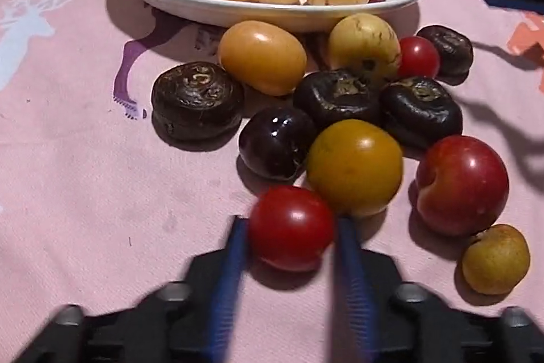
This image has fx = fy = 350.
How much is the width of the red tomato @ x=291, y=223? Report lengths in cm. 2.6cm
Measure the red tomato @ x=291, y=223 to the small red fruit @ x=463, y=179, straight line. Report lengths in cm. 6.5cm
